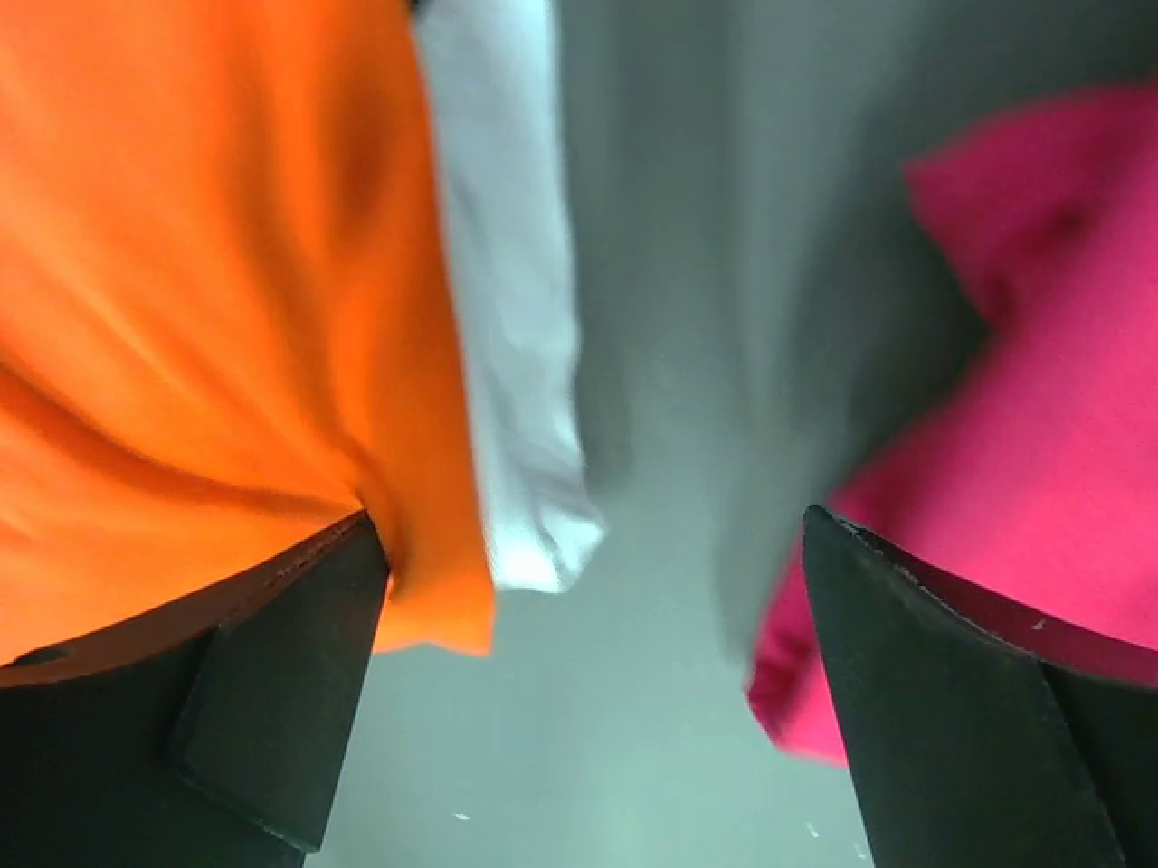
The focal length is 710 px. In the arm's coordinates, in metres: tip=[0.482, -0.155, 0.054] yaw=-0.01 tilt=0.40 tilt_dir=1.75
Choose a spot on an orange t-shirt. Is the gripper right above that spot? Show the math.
Orange t-shirt: pixel (230, 378)
Where the gripper would land: (604, 456)
Gap right in the image ≈ -0.081 m
Gap up in the image ≈ 0.027 m
Image right, in the arm's axes = (cos(yaw), sin(yaw)) = (cos(-0.01), sin(-0.01)) = (1.000, -0.010)
Image up, in the arm's axes = (-sin(yaw), cos(yaw)) = (0.010, 1.000)
Move = gap right × image right + gap up × image up = -0.081 × (1.000, -0.010) + 0.027 × (0.010, 1.000) = (-0.081, 0.028) m
New position = tip + move = (0.482, -0.155) + (-0.081, 0.028) = (0.401, -0.127) m
Length of the move = √((-0.081)² + 0.028²) = 0.086 m
Lined up (within 0.02 m)? 0.086 ≥ 0.02, so no
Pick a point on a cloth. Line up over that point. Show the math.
Cloth: pixel (489, 53)
Where the gripper would land: (604, 456)
Gap right in the image ≈ -0.020 m
Gap up in the image ≈ 0.090 m
Image right, in the arm's axes = (cos(yaw), sin(yaw)) = (cos(-0.01), sin(-0.01)) = (1.000, -0.010)
Image up, in the arm's axes = (-sin(yaw), cos(yaw)) = (0.010, 1.000)
Move = gap right × image right + gap up × image up = -0.020 × (1.000, -0.010) + 0.090 × (0.010, 1.000) = (-0.019, 0.090) m
New position = tip + move = (0.482, -0.155) + (-0.019, 0.090) = (0.463, -0.065) m
Length of the move = √((-0.019)² + 0.090²) = 0.092 m
Lined up before moving (within 0.02 m)? 0.092 ≥ 0.02, so no
